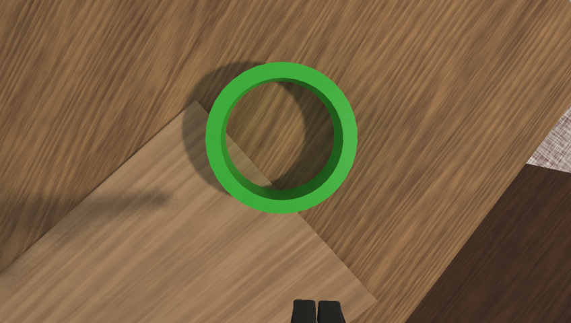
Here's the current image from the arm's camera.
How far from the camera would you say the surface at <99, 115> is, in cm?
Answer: 19.8 cm
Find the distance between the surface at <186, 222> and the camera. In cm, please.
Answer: 21.3 cm
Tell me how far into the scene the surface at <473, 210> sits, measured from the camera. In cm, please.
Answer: 23.0 cm
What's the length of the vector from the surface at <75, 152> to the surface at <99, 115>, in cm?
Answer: 3.1 cm
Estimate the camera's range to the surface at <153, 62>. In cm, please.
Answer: 19.4 cm
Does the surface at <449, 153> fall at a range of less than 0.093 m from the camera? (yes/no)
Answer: No
